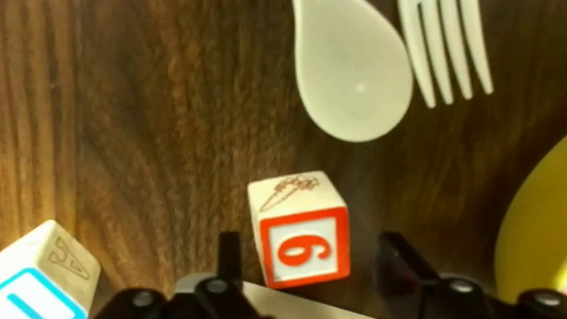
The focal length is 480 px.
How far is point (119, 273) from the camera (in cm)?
19.8
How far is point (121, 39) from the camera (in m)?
0.156
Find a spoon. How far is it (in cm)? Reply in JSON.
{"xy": [350, 51], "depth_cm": 15.6}
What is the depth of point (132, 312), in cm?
11.1
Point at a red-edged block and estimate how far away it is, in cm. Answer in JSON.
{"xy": [298, 205], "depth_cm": 16.1}
